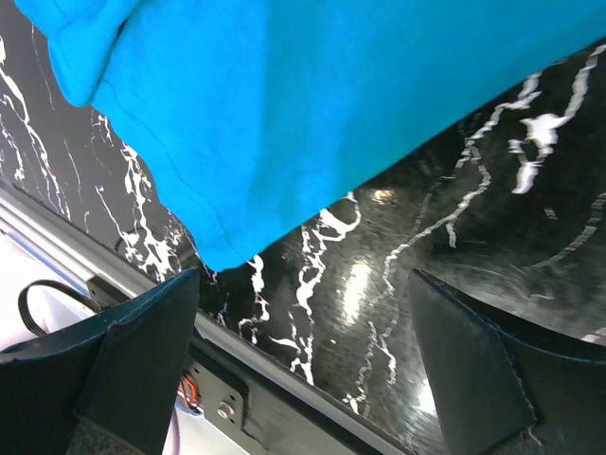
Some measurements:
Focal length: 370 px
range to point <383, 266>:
16.8 centimetres
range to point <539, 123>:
11.1 centimetres
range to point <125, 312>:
10.0 centimetres
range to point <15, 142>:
32.4 centimetres
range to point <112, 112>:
20.9 centimetres
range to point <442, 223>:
14.3 centimetres
